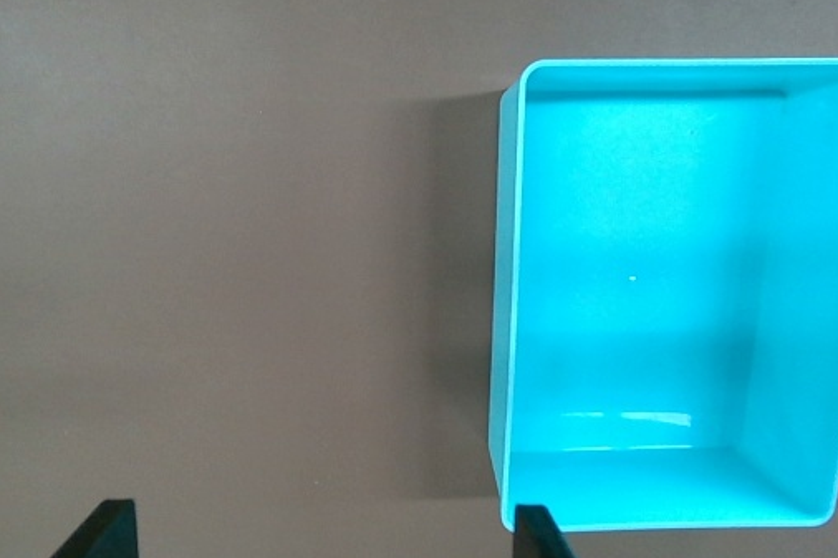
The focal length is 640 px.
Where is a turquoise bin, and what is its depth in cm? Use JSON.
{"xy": [694, 204], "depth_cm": 50.3}
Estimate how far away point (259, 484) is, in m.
0.555
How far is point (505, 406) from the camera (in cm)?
43.2
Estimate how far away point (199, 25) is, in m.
0.470
